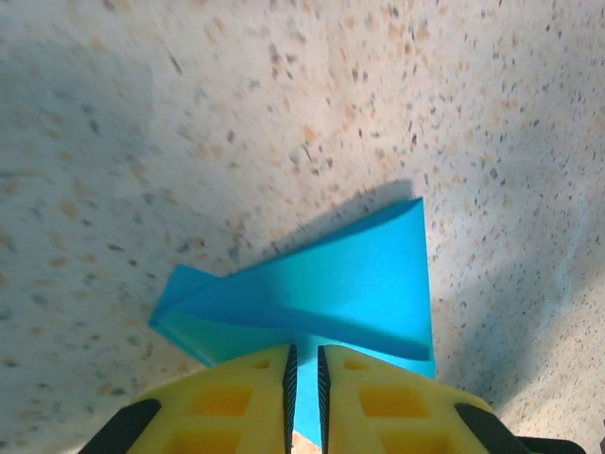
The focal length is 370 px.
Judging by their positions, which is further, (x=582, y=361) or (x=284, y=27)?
(x=582, y=361)

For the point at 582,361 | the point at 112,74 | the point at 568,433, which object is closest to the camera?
the point at 112,74

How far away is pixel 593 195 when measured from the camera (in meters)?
0.181

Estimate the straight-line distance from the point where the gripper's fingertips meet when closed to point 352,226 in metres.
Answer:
0.038

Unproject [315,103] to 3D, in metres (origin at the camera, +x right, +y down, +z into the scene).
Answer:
(0.003, -0.030, 0.089)

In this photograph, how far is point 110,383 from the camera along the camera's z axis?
0.267ft

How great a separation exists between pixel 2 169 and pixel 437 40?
108 mm

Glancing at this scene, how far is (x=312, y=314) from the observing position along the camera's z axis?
0.332ft

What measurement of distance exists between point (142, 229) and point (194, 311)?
2.3 centimetres

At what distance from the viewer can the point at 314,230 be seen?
0.099m

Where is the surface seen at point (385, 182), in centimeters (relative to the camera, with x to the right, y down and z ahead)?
(2.4, -1.3, 10.7)

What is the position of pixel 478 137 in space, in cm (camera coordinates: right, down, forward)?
(6.0, -3.0, 12.4)

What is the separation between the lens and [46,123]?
6.4cm

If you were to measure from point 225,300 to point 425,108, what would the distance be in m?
0.079

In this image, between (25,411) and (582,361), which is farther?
(582,361)

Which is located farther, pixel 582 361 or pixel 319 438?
pixel 582 361

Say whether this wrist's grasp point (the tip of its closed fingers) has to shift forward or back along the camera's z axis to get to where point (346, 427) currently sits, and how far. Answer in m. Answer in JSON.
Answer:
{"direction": "back", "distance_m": 0.036}

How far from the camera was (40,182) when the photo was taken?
0.065m

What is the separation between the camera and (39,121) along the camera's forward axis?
6.3 cm

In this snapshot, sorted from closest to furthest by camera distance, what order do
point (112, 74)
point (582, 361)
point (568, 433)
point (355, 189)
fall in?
point (112, 74) → point (355, 189) → point (582, 361) → point (568, 433)

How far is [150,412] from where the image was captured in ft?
0.196

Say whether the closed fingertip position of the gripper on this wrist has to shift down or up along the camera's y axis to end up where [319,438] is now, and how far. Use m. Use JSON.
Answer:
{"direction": "down", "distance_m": 0.034}

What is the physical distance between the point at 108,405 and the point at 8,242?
0.042 metres

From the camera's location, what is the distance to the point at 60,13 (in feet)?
0.200

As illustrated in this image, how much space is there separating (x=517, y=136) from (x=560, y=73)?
0.031 meters

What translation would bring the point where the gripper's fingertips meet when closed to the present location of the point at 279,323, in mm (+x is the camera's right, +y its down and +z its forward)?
(-7, -9, 4)

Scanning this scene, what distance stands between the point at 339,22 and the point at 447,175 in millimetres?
61
